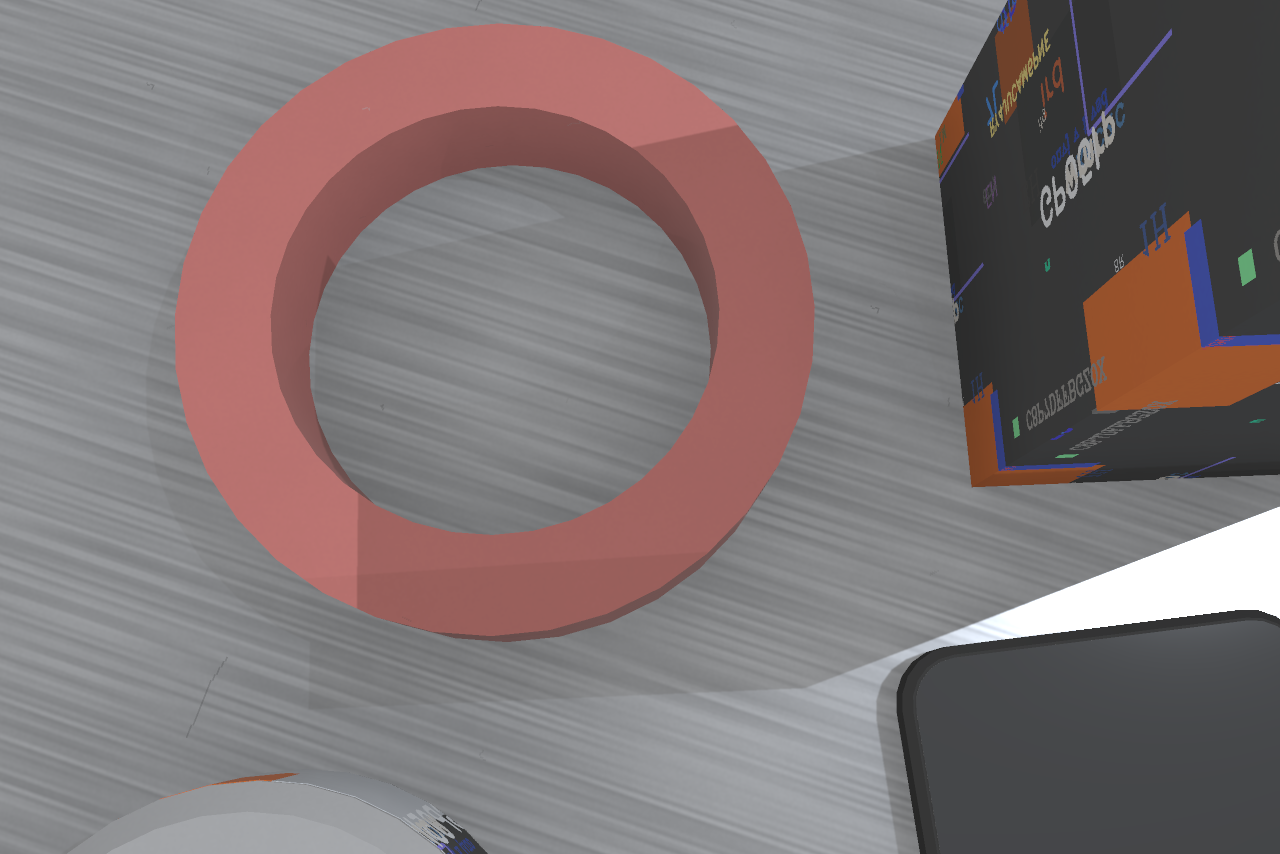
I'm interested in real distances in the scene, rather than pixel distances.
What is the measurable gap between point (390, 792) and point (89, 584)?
7.0 cm

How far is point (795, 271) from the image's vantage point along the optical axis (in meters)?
0.201

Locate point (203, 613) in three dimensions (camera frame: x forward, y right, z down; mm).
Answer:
(212, -79, 34)

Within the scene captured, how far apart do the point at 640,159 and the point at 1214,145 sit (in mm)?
105

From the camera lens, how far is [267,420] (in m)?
0.195

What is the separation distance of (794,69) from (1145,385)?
0.385 ft

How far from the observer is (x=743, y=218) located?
20.3 centimetres

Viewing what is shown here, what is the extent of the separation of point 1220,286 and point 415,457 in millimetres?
141

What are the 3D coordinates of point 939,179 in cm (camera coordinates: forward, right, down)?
(23.0, 5.8, -4.8)

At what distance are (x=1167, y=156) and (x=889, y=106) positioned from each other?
0.347 ft

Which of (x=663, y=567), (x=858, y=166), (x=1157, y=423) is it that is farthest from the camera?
(x=858, y=166)

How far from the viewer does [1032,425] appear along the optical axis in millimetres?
183

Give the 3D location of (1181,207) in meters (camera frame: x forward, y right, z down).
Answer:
(0.132, 0.060, -0.025)

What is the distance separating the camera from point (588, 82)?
20.9 cm

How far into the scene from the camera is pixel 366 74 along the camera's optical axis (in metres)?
0.209

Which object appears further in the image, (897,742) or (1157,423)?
(897,742)

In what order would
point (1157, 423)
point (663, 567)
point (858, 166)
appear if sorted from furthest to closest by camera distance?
point (858, 166) → point (663, 567) → point (1157, 423)

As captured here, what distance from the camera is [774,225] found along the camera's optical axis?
20.3cm

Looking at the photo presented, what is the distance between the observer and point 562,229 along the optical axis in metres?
0.228

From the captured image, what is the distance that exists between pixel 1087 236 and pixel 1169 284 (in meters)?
0.025

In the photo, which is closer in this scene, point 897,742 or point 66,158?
point 897,742

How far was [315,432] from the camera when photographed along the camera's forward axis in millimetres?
211
